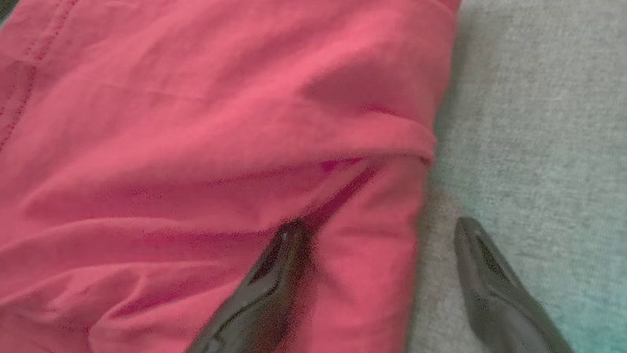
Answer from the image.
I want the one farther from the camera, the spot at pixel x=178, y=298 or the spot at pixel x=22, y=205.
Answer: The spot at pixel x=22, y=205
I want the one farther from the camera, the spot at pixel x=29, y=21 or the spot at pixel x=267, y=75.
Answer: The spot at pixel x=29, y=21
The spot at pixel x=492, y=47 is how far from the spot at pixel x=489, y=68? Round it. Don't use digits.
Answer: One centimetre
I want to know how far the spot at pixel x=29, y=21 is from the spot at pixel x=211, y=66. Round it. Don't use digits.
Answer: Nine centimetres
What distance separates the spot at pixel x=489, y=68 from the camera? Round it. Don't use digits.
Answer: Eleven centimetres
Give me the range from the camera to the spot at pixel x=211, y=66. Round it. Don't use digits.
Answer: Ten centimetres
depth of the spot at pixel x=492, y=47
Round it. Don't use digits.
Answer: Eleven centimetres
